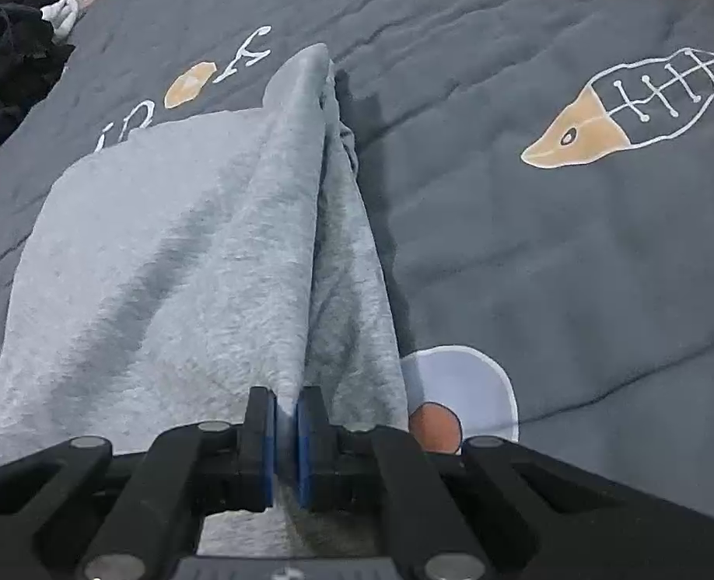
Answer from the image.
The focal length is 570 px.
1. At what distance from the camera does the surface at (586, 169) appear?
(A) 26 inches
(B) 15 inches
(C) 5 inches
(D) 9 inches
(D)
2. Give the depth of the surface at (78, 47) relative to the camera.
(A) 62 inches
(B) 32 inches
(B)
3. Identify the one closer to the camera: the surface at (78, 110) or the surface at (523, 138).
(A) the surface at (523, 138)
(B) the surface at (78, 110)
(A)
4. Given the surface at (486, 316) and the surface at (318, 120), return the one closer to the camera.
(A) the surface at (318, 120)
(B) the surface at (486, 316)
(B)
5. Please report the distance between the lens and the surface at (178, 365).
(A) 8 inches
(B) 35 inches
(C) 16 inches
(A)
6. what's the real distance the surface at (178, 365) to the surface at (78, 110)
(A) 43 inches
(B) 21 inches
(B)
